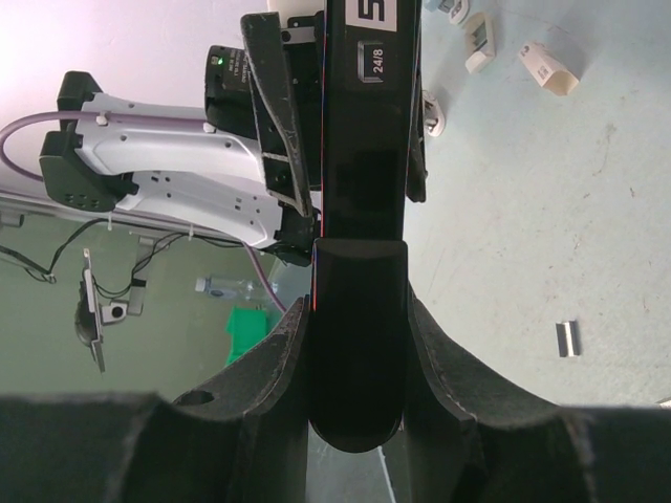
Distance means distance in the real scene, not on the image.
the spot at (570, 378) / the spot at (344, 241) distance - 29 centimetres
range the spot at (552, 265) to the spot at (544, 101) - 15 centimetres
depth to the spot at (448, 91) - 55 centimetres
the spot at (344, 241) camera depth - 12 centimetres
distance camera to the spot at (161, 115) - 42 centimetres
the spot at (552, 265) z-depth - 36 centimetres
